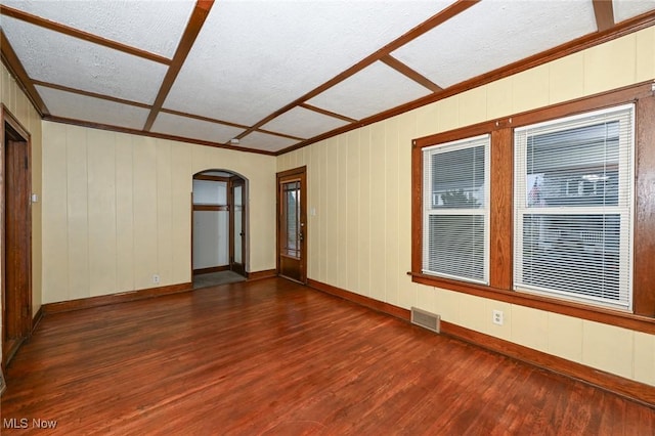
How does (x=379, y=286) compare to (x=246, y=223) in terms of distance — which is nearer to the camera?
(x=379, y=286)

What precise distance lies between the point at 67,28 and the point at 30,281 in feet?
9.26

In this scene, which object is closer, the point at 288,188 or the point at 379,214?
the point at 379,214

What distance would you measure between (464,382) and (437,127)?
8.34 ft

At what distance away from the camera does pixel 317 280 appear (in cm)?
500

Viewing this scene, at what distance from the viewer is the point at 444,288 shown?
3160mm

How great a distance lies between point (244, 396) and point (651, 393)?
2.88 meters

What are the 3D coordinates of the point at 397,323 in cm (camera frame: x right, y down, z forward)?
(86, 129, 343)

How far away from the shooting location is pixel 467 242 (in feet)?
9.93

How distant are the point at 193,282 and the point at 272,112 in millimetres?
3693

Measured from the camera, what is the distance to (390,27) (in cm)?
198

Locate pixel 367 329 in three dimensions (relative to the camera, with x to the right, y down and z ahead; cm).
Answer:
(48, 131, 330)

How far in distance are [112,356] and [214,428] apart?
1.61 meters

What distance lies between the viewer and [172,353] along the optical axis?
2.73 m

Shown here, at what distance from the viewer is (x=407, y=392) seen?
2139mm

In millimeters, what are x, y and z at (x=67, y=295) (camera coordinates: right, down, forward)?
(-3659, 1085, 3943)

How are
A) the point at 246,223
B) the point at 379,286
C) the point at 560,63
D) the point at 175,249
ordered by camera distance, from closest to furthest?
the point at 560,63, the point at 379,286, the point at 175,249, the point at 246,223

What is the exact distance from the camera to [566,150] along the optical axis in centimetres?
237

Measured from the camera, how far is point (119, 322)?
350 centimetres

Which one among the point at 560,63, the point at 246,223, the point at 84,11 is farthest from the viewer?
the point at 246,223

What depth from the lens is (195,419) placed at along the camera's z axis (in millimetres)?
1861

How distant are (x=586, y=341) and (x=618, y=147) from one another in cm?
152
